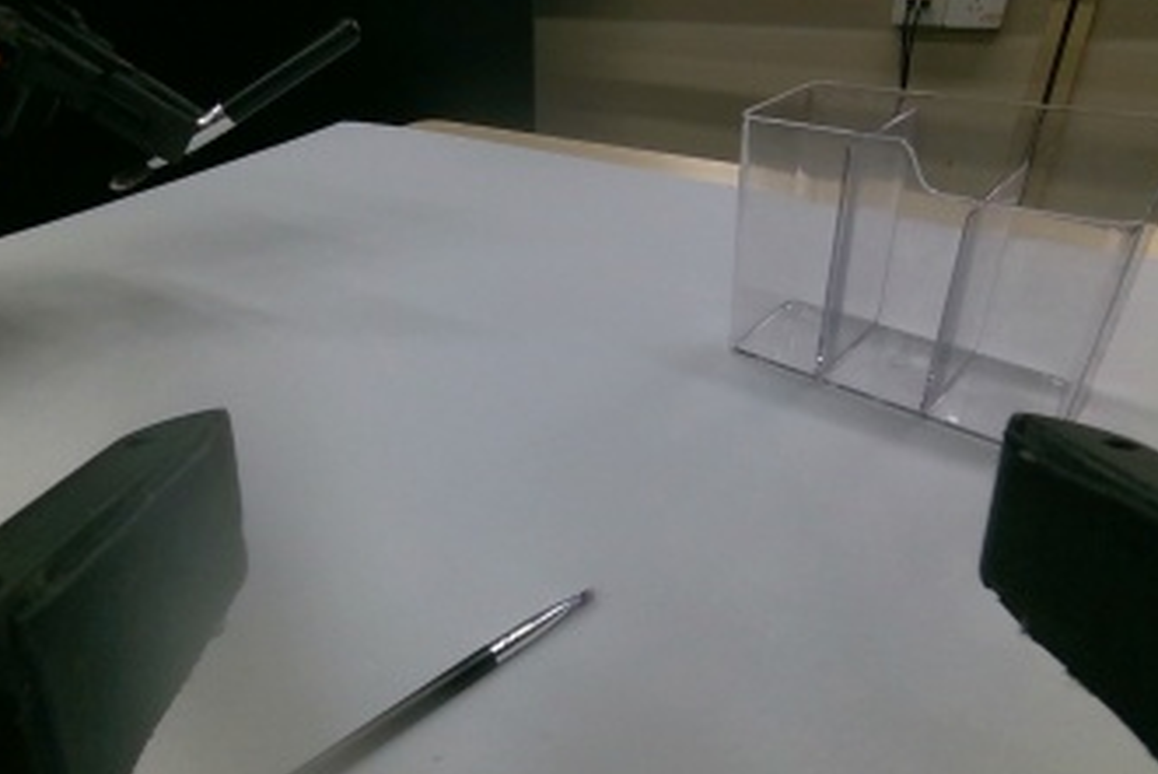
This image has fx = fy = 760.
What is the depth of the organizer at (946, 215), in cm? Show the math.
Real size ≈ 12.7 cm
Edges: (735, 241), (1128, 281)
Apparent size = √((1128 - 735)² + (281 - 241)²) = 395 px
Distance from the camera = focal length × real size / apparent size = 760 × 12.7 / 395 = 24.4 cm
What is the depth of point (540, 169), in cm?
54.7
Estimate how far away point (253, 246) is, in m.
0.470
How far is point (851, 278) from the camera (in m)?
0.273
